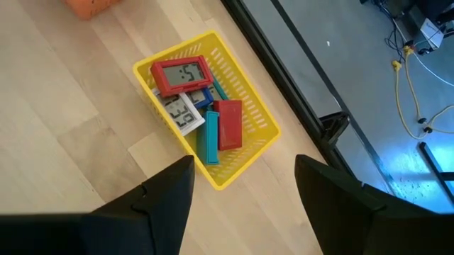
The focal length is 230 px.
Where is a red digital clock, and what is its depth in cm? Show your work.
Position in the image: (181, 75)
Opposite edges: (178, 59), (185, 91)
Size in the image = sqrt((185 - 178)^2 + (91 - 59)^2) = 33 px
True size: about 3.6 cm
Depth = focal length * true size / size in the image = 230 * 3.6 / 33 = 25.1 cm
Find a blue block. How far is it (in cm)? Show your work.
Position in the image: (207, 130)
Opposite edges: (207, 111), (207, 164)
Size in the image = 164 - 111 = 53 px
True size: about 6.1 cm
Depth = focal length * true size / size in the image = 230 * 6.1 / 53 = 26.5 cm
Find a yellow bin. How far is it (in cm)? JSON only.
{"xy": [207, 45], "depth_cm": 28.3}
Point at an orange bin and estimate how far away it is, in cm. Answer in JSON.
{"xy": [90, 10], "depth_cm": 25.0}
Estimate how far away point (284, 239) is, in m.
0.322
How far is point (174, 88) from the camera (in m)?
0.237
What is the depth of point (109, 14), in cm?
27.9
